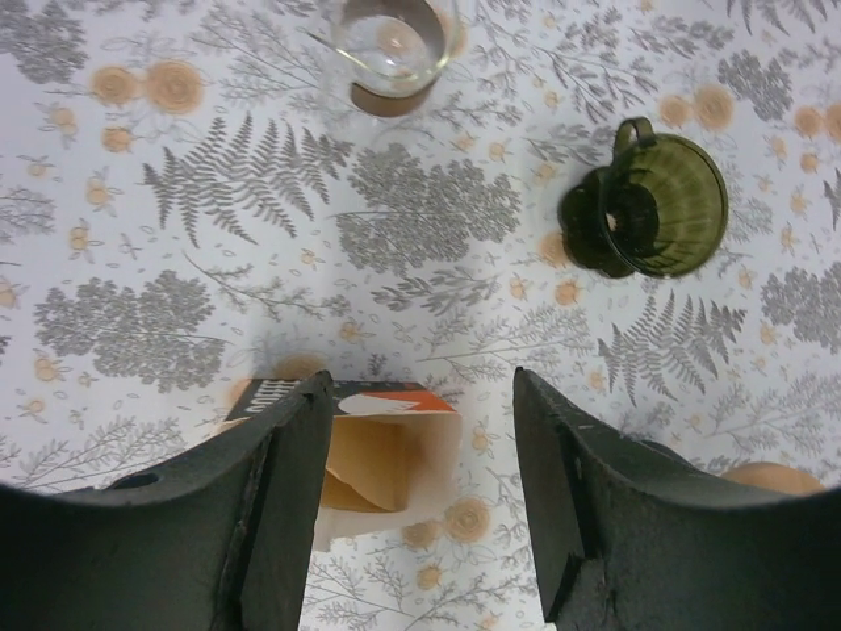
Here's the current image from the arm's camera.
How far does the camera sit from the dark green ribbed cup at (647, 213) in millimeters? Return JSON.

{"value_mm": 432}

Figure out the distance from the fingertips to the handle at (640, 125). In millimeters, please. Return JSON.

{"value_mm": 322}

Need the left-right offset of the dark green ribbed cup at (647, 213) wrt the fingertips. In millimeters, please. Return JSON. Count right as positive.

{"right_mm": 188}

